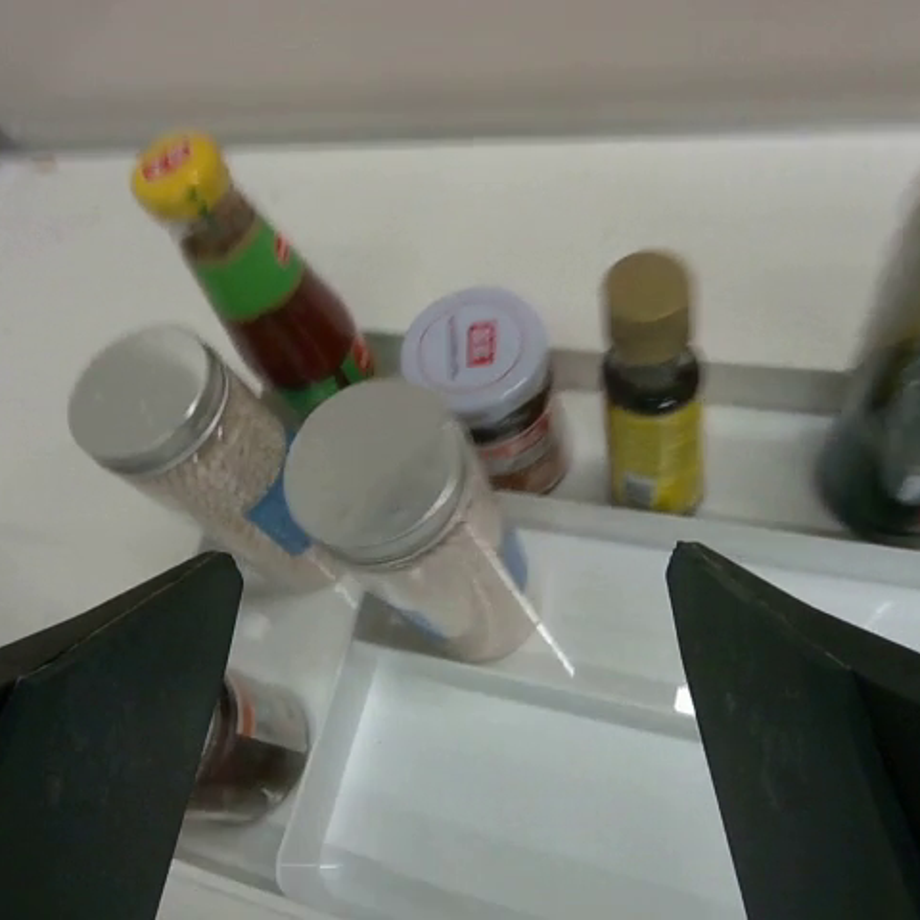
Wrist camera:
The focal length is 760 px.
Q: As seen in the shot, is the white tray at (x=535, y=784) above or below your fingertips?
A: The white tray at (x=535, y=784) appears below the fingertips in the shot.
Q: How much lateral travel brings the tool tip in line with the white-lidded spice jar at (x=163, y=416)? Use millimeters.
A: Just about 98mm to the left.
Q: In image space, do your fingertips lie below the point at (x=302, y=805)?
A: No.
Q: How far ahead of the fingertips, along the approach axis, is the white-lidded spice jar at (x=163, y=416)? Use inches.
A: Still 3.6in.
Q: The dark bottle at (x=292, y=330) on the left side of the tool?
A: Yes
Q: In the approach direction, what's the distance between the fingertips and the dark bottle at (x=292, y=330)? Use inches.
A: The dark bottle at (x=292, y=330): 6.2in.
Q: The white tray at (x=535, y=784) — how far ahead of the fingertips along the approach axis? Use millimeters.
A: Looks like 18mm.
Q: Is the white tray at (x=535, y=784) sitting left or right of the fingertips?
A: The white tray at (x=535, y=784)? right.
